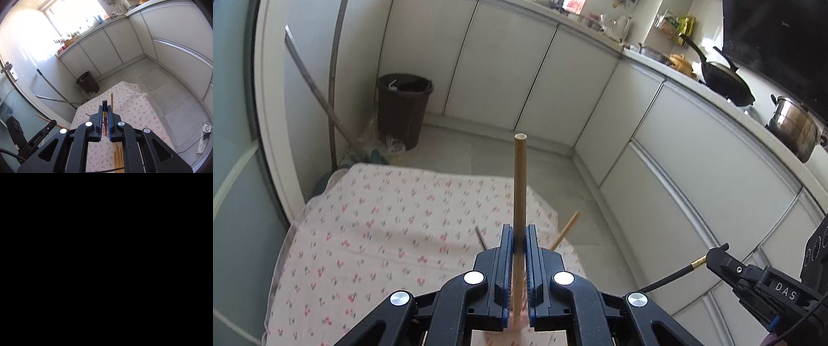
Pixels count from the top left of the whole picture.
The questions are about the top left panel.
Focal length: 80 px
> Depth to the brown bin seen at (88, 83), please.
1099 millimeters.
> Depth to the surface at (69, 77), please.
1204 millimeters.
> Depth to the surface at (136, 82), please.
950 millimeters.
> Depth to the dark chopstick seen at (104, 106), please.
123 millimeters.
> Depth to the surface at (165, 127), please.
436 millimeters.
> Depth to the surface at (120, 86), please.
611 millimeters.
